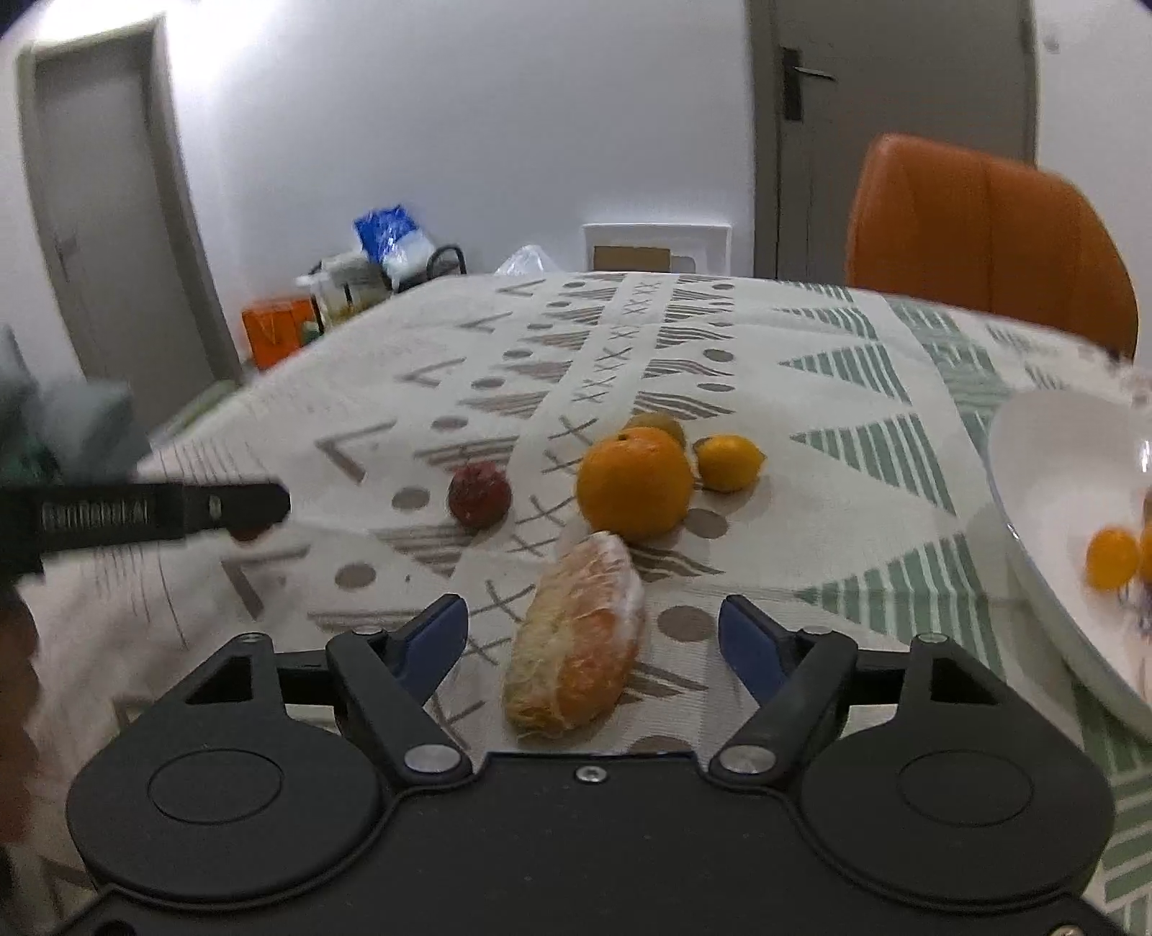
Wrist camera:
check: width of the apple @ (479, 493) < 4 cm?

yep

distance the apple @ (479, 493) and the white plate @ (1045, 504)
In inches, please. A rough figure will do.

10

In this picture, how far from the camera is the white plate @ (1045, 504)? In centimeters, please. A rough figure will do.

17

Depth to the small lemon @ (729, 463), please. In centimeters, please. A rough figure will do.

21

